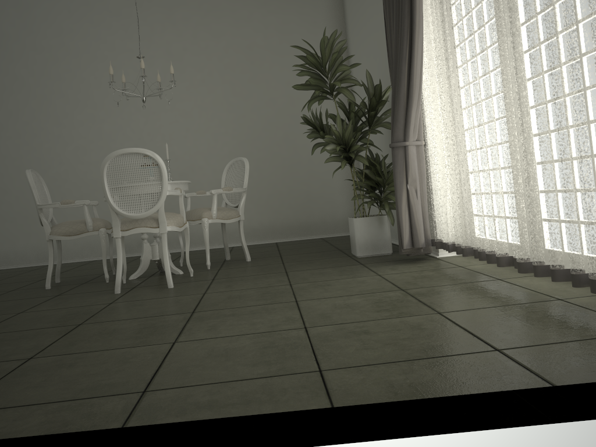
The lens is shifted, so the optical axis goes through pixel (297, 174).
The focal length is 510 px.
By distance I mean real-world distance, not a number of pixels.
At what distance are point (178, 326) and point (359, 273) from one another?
61.1 inches

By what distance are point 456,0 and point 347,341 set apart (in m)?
2.23

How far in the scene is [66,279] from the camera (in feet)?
16.4

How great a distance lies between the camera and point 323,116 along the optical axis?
721 cm

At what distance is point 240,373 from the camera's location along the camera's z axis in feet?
5.82

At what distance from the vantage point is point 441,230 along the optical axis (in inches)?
154

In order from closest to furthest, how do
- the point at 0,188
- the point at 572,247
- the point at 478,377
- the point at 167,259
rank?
the point at 478,377 → the point at 572,247 → the point at 167,259 → the point at 0,188

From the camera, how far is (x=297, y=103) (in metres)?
7.19

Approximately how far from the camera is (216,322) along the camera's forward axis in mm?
2577

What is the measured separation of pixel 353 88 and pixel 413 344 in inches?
216

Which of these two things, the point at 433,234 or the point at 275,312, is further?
the point at 433,234

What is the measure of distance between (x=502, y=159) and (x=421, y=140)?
1232 mm

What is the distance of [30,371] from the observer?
2.04 metres

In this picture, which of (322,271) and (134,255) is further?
(134,255)

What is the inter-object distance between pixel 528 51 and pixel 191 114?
526cm

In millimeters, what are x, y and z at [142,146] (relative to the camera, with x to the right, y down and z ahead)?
(-2118, -390, 7017)

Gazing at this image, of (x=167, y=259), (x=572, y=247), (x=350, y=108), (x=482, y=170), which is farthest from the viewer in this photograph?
(x=350, y=108)

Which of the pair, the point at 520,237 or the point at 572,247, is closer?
the point at 572,247

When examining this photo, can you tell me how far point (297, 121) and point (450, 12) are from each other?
13.2 feet

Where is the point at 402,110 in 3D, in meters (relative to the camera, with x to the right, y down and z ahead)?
(0.79, -0.48, 3.88)

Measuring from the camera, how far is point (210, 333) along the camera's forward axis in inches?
93.6

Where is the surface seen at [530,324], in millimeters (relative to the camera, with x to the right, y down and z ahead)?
(925, 595, 2045)

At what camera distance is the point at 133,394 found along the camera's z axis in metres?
1.67
